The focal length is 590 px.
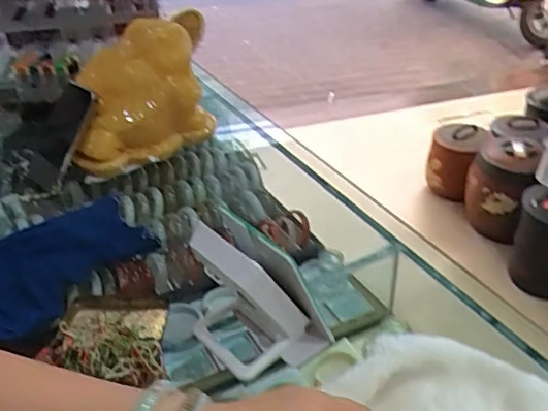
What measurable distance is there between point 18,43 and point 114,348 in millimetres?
1019

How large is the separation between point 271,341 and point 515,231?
157.6 cm

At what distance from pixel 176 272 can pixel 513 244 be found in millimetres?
1502

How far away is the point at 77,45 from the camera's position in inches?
52.99

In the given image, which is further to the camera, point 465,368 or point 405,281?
point 405,281

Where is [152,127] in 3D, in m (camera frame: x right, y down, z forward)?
(-0.190, -0.121, 0.919)

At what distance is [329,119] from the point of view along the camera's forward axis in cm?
294.8

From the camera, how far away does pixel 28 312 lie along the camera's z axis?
662 millimetres

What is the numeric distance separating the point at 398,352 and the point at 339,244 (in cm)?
32.6

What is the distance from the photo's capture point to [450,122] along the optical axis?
2.62m

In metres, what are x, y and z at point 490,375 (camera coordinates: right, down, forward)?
(0.209, 0.164, 0.571)

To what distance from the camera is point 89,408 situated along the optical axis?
0.39 metres

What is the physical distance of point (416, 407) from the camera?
0.55m

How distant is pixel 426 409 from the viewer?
21.67 inches

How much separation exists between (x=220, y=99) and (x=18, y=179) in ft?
1.31

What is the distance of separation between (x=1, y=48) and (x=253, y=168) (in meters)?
0.69

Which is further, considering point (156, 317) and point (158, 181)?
point (158, 181)

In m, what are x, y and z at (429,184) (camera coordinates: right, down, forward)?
(0.632, -0.086, 2.399)

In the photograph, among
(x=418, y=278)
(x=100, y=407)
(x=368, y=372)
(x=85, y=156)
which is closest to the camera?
(x=100, y=407)

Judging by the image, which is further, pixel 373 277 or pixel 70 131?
pixel 70 131

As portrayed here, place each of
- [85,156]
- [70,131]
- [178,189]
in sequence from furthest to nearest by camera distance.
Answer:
[70,131] > [178,189] > [85,156]

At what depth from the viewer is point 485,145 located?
7.450 ft

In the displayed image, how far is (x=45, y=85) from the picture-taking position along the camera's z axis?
1.08m
